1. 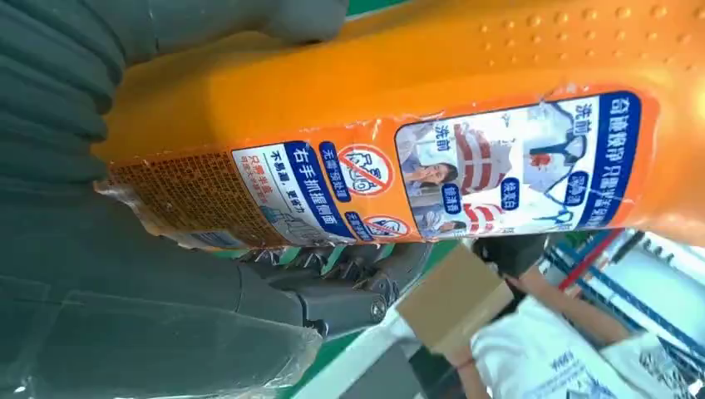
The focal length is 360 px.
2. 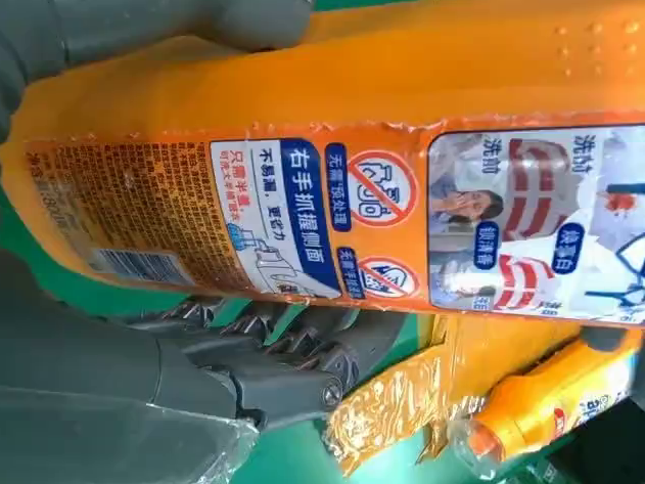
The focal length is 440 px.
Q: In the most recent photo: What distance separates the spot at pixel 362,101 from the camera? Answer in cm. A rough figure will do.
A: I'd say 10 centimetres.
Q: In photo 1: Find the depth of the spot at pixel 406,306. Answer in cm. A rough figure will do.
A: The camera is 75 centimetres from the spot at pixel 406,306.
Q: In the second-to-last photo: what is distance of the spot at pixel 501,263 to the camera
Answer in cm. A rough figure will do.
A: 76 centimetres or so.
